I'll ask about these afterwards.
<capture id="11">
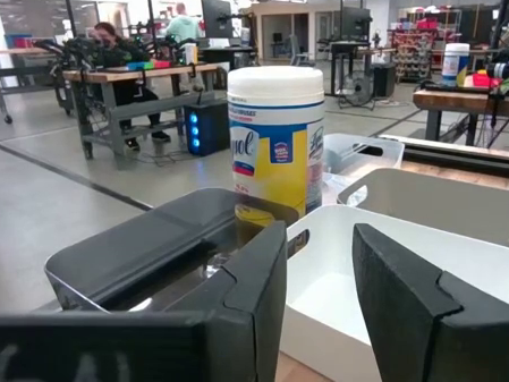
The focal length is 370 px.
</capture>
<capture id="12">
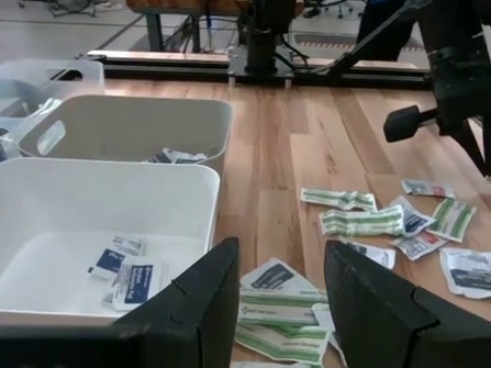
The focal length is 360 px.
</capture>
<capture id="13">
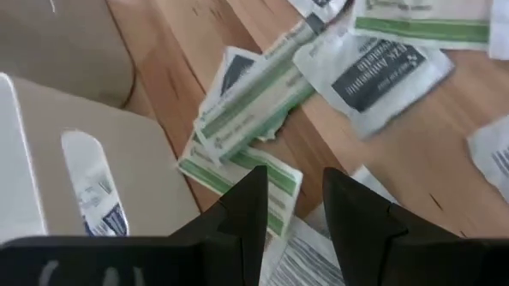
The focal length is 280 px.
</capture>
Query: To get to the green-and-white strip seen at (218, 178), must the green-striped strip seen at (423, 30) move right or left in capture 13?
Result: left
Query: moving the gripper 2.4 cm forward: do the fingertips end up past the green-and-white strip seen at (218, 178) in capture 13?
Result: no
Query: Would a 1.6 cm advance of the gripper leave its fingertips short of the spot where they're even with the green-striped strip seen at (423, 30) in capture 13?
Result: yes
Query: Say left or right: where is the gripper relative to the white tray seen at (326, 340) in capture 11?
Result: left
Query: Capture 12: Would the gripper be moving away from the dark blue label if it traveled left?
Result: no
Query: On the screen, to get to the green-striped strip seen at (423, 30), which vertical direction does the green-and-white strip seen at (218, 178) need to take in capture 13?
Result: up
